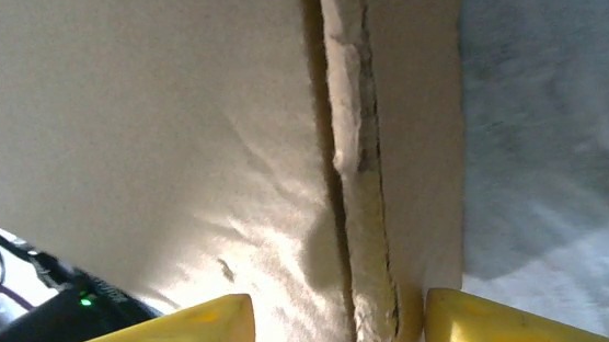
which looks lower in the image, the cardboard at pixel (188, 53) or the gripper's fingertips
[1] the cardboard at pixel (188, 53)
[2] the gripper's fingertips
[2] the gripper's fingertips

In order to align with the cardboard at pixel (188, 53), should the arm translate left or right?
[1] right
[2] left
[2] left

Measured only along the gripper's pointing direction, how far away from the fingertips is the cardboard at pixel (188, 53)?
0.7 cm.

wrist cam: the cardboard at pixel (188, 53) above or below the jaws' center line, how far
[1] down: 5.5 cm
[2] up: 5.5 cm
[2] up: 5.5 cm

